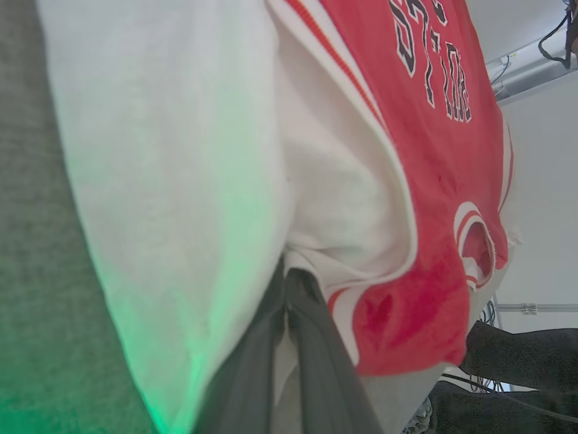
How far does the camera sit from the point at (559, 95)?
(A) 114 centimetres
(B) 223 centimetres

A

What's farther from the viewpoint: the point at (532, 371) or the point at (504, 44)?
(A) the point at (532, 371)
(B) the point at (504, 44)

B

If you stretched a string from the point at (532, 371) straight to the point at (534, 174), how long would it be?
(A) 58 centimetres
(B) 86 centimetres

B

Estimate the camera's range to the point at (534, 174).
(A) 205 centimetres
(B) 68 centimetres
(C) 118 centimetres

C

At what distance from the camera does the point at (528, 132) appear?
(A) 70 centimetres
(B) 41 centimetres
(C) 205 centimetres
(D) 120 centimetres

D

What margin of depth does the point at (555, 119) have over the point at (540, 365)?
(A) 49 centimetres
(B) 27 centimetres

A

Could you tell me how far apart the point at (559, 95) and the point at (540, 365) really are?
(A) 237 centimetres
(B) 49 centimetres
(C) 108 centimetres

C

